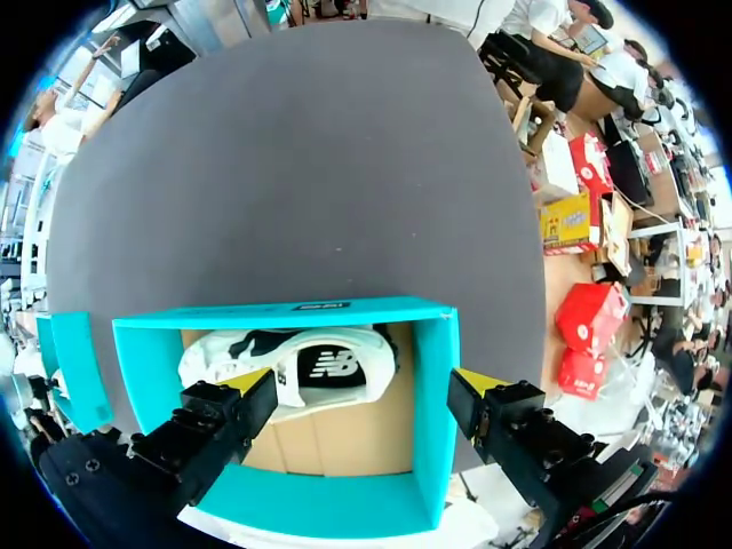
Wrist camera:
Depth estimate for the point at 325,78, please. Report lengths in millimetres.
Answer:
Depth: 314 millimetres.
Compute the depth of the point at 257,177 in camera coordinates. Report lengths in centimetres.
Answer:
About 30.9 centimetres from the camera.
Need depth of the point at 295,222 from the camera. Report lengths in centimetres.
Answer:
It's about 30.9 centimetres away.
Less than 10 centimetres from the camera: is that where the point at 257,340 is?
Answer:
no
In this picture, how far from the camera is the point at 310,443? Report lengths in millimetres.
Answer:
About 299 millimetres.
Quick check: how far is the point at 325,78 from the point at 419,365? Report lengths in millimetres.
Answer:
The distance is about 485 millimetres.
